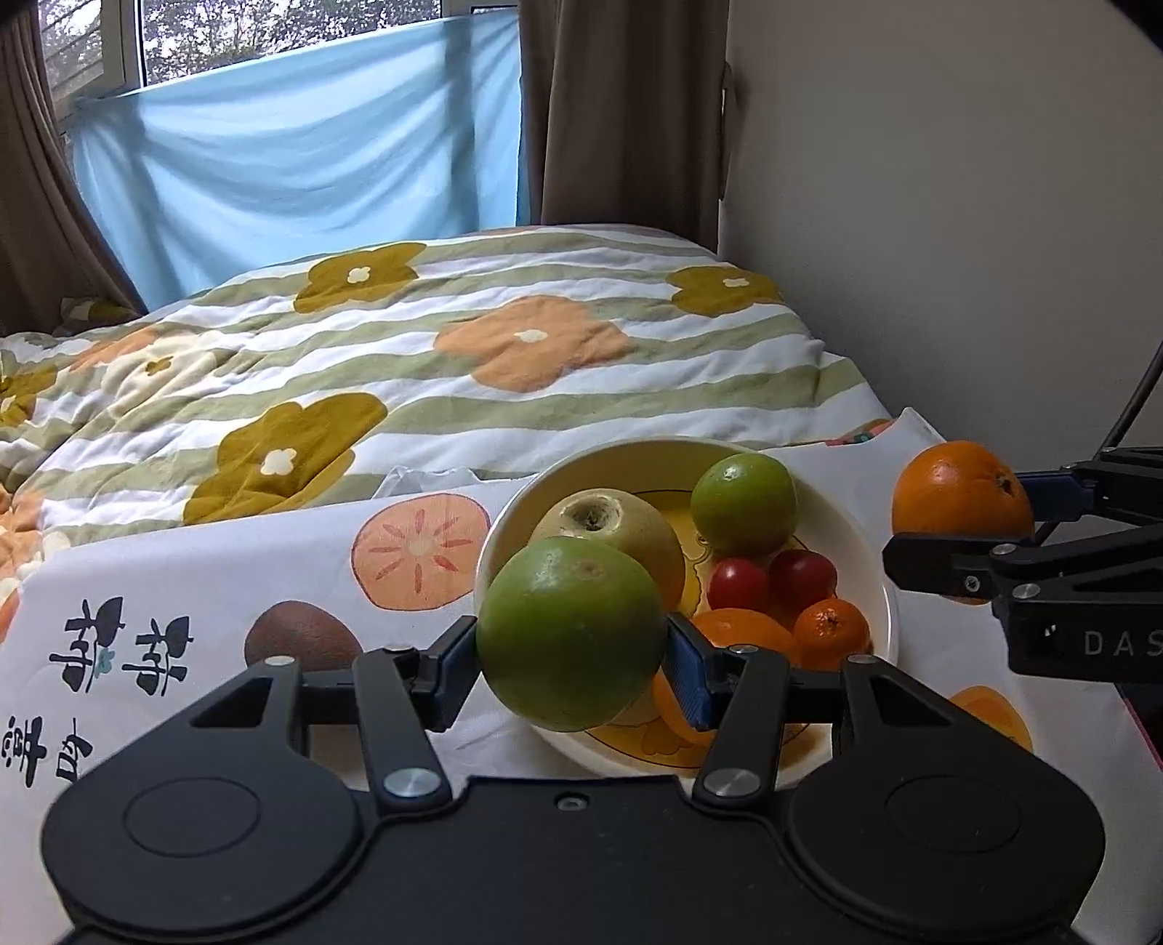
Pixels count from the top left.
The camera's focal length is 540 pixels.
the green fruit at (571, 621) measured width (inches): 2
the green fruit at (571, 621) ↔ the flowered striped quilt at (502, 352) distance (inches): 27
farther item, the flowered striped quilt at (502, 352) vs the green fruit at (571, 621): flowered striped quilt
